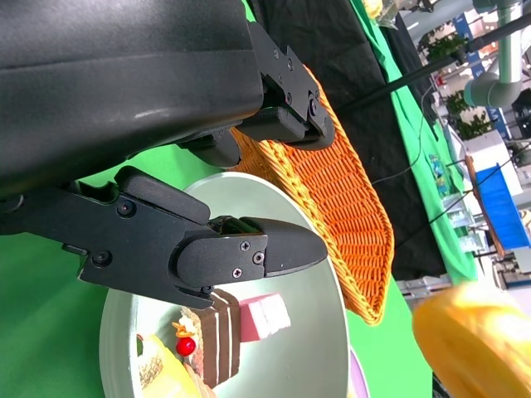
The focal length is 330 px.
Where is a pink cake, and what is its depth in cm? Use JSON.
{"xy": [264, 313], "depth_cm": 24.7}
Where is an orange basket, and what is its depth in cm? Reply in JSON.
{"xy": [327, 182], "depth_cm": 47.5}
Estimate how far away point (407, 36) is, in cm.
113.8
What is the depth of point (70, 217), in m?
0.078
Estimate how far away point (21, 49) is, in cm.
5.1
